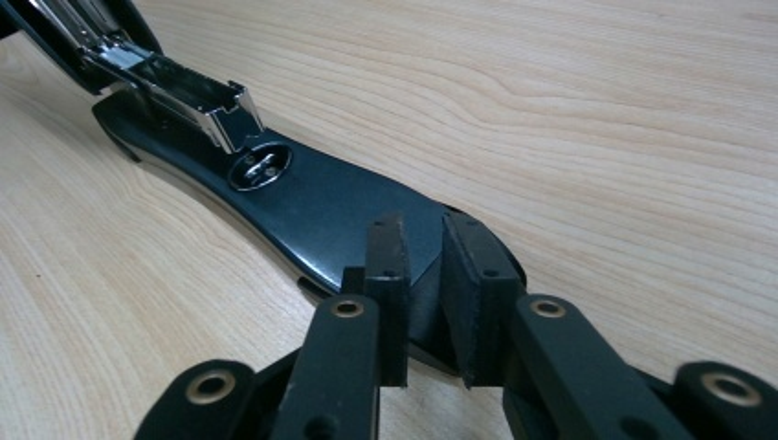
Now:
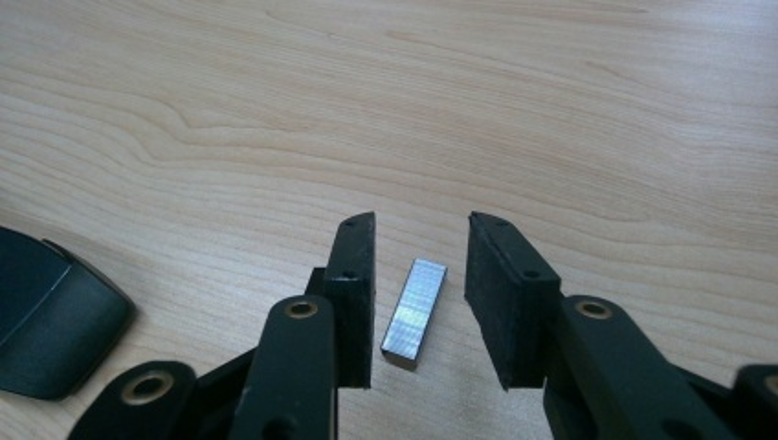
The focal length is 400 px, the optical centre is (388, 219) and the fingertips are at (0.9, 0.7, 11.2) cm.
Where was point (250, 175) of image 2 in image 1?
[615, 149]
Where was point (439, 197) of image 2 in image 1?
out of view
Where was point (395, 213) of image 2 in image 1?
out of view
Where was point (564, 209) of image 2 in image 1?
out of view
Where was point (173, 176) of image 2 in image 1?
[512, 141]
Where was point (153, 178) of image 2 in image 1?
[487, 140]
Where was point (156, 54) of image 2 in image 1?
[450, 26]
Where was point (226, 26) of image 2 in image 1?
[523, 5]
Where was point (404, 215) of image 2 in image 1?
out of view
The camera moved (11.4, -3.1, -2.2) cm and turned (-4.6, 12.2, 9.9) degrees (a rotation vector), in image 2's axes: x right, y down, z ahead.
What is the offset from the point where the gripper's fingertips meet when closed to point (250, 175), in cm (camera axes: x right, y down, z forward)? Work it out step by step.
Match in image 1: (615, 149)
Lens distortion: small
Without the rotation = (615, 149) rotated by (4.6, -12.2, -9.9) degrees = (500, 94)
Disparity in x = 500 - 250 = 250 px
Pixels from centre = 500 - 388 = 112 px
Depth = (focal length * move right - pixels from centre * move ahead) / disparity = (400 * 11.4 - 112 * (-2.2)) / 250 = (4560 - (-246.4)) / 250 = 4806.4 / 250 = 19.2 cm
Right of the camera = (x - centre x) * depth / focal length = (250 - 388) * 19.2 / 400 = -6.6 cm
Down from the camera = (y - centre y) * depth / focal length = (175 - 219) * 19.2 / 400 = -2.1 cm
From the fingertips = (right, down, depth) - fingertips = (-6.6, -2.1, 19.2) - (0.9, 0.7, 11.2) = (-7.5, -2.8, 8.0) cm
If I closed now, would that point be between the fingertips? no
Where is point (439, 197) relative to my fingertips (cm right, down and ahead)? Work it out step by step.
Match in image 1: out of view, so can't triangulate
Estimated depth ≈ 17.3 cm
Right of the camera = (x - centre x) * depth / focal length = (439 - 388) * 17.3 / 400 = 2.2 cm
Down from the camera = (y - centre y) * depth / focal length = (197 - 219) * 17.3 / 400 = -1.0 cm
From the fingertips = (right, down, depth) - fingertips = (2.2, -1.0, 17.3) - (0.9, 0.7, 11.2) = (1.3, -1.7, 6.1) cm
If I closed now, would that point be between the fingertips? no
